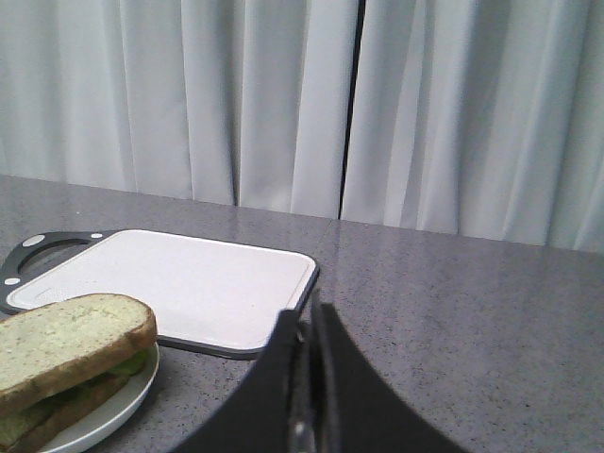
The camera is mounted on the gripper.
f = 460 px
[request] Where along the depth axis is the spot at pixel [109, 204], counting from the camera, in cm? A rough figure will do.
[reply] It's 83 centimetres away.
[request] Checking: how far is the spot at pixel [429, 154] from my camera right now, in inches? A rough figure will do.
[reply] Depth: 30 inches.
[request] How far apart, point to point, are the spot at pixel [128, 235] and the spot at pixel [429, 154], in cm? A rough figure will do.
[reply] It comes to 49 centimetres.
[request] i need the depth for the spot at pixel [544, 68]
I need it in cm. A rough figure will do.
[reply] I'd say 67 centimetres.
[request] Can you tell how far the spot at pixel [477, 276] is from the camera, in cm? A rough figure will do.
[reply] It's roughly 64 centimetres from the lens.
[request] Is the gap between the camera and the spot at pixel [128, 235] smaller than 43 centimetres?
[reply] No.
